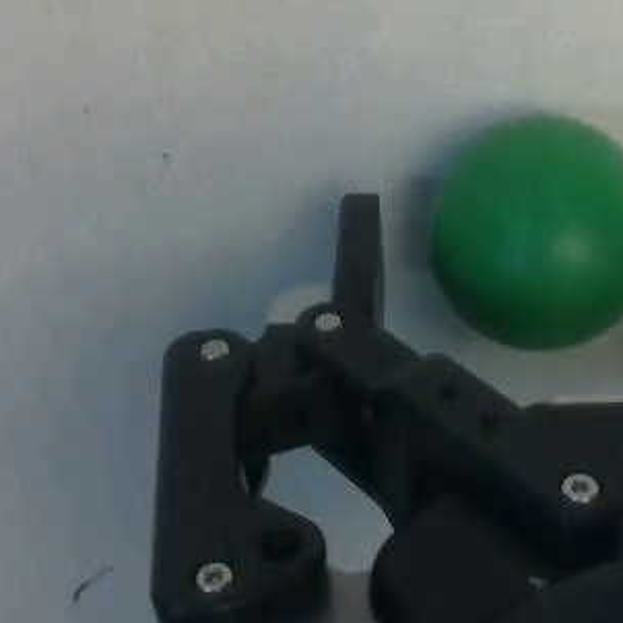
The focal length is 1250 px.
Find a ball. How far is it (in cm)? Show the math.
Position in the image: (545, 232)
Edges: (543, 114), (543, 349)
Size in the image = 349 - 114 = 235 px
Actual size ~ 4.3 cm
Depth = focal length * actual size / size in the image = 1250 * 4.3 / 235 = 22.9 cm
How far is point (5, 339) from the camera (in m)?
0.272
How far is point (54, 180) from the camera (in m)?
0.249
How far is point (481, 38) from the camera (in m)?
0.237
